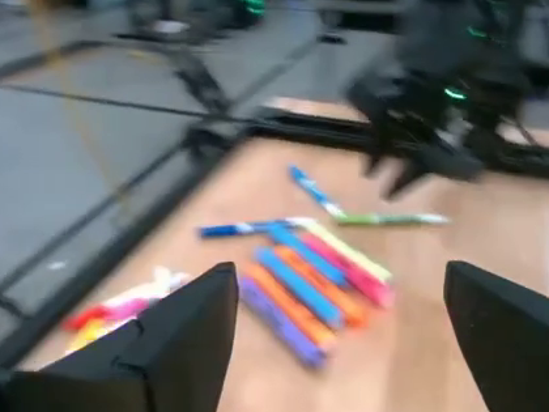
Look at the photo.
**what is the distance from camera to the surface at (378, 251) minus the distance to the surface at (224, 326)
(a) 38.2 centimetres (b) 56.0 centimetres**
a

**Tell me how far it is between the surface at (524, 395) and the surface at (378, 251).
(a) 74.4 centimetres (b) 41.0 centimetres**
b

**What depth does the camera see the surface at (454, 305) at?
(a) 10.0 centimetres (b) 5.3 centimetres**
a

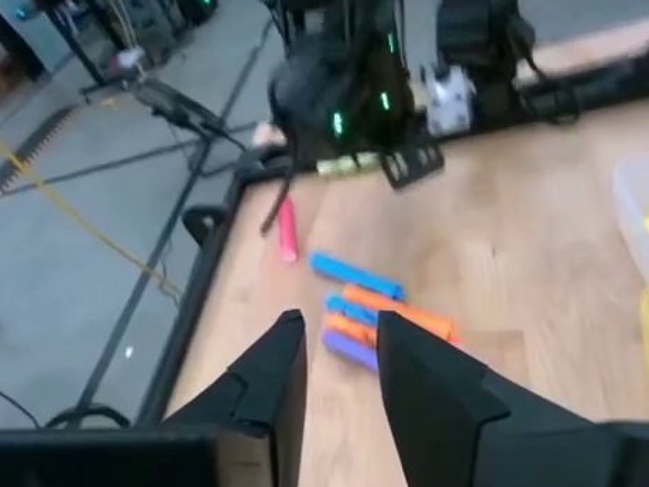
**what is the distance from camera to the surface at (65, 188) minus the distance to the surface at (586, 321)
(a) 179.5 centimetres (b) 119.1 centimetres (c) 270.6 centimetres**
c

**Tell me how far it is between the surface at (586, 321) and the surface at (428, 203).
(a) 13.8 centimetres (b) 32.8 centimetres (c) 21.3 centimetres**
c

**What depth does the camera see the surface at (529, 242) at?
(a) 30.1 centimetres (b) 46.1 centimetres (c) 19.6 centimetres**
b

